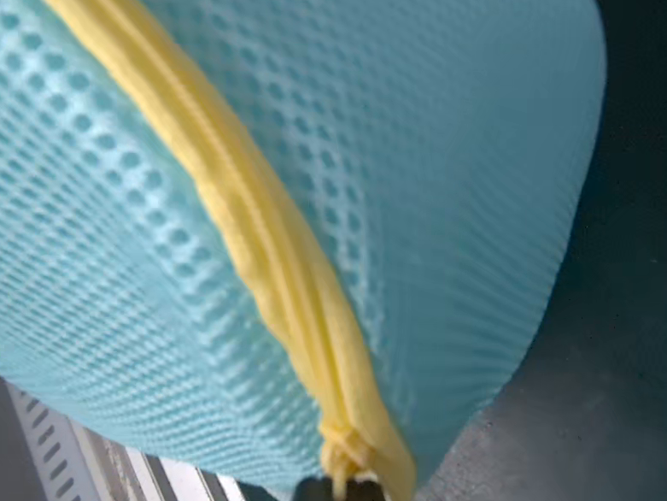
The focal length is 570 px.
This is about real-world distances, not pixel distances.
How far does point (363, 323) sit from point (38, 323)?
0.058 metres

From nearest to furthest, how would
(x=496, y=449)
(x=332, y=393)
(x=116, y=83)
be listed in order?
(x=116, y=83), (x=332, y=393), (x=496, y=449)

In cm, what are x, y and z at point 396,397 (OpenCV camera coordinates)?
(1.0, 2.0, 8.9)

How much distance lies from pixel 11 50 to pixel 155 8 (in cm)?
1.7

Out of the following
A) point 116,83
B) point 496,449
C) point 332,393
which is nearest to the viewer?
point 116,83

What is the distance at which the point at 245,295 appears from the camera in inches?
3.10

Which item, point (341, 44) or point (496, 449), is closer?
point (341, 44)

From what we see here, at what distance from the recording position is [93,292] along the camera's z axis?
8.7 centimetres

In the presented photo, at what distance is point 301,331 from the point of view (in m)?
0.081

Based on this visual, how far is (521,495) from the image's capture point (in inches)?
10.02

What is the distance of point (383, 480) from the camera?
0.088m

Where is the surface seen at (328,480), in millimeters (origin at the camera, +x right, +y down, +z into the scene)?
(-1, 32, 93)

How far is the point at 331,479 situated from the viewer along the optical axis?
3.47 inches

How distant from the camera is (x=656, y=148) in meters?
0.238

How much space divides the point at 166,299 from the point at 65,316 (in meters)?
0.026

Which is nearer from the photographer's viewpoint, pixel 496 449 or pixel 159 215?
pixel 159 215

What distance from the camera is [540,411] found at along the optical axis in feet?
0.831

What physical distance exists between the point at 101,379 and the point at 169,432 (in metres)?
0.015

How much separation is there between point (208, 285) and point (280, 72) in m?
0.028

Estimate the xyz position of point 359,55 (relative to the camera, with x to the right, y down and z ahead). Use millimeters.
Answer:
(4, -25, 77)

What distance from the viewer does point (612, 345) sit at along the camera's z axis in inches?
9.53

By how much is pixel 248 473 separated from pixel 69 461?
0.315 meters
